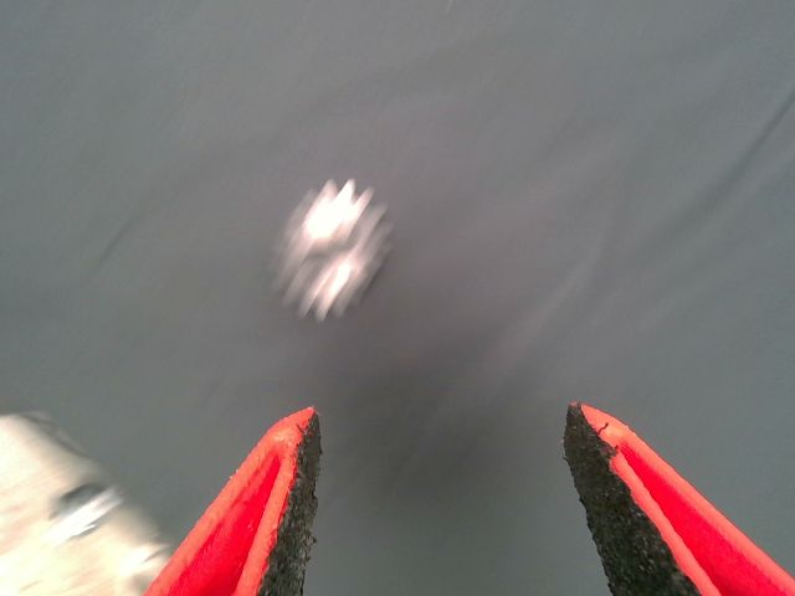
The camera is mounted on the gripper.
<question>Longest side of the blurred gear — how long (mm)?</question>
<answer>63mm end to end.</answer>
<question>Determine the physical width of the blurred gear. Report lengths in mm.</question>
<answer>I'd estimate 45mm.</answer>
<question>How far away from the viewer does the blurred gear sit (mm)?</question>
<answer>Looks like 215mm.</answer>
